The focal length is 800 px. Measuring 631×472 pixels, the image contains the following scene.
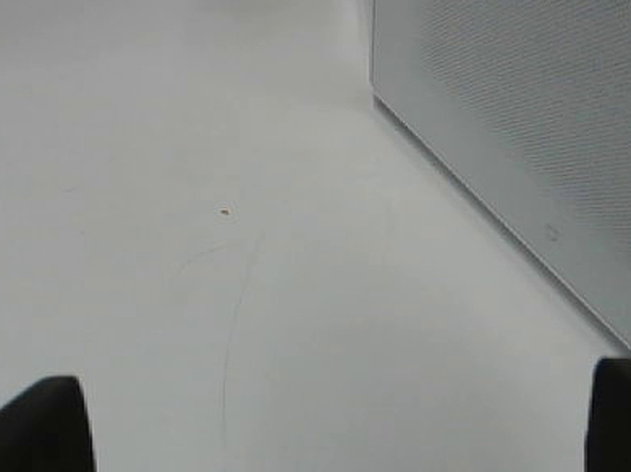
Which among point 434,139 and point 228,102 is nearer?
point 434,139

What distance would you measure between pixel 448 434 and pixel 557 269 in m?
0.116

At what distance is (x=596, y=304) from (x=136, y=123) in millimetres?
326

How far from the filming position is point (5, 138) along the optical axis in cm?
55.3

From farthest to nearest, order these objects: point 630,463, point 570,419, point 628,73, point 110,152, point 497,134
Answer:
point 110,152 > point 497,134 > point 570,419 > point 628,73 > point 630,463

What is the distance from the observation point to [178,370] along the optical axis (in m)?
0.426

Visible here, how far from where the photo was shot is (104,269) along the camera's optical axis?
0.474m

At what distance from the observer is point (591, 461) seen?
0.121 metres

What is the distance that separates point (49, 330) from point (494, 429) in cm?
24.5

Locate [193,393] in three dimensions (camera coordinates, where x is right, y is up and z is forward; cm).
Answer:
(-6.3, -8.2, 41.6)

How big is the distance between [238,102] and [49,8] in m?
0.199

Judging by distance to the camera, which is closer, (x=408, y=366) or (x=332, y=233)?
(x=408, y=366)

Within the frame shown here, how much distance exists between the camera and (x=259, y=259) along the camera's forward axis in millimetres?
474

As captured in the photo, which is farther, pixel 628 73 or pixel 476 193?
pixel 476 193

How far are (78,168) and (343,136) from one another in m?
0.177

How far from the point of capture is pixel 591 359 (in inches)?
16.56

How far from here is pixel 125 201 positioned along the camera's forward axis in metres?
0.510

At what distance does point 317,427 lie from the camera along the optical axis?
40.1 cm

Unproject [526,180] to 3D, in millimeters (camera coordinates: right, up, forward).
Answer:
(116, 31, 435)

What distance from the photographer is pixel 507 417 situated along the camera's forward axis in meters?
0.400

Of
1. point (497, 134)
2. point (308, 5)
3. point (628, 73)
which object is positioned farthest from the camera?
point (308, 5)

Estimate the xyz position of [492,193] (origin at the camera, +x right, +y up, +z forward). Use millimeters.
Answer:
(105, 25, 472)

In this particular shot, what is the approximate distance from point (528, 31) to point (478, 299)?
5.91 inches
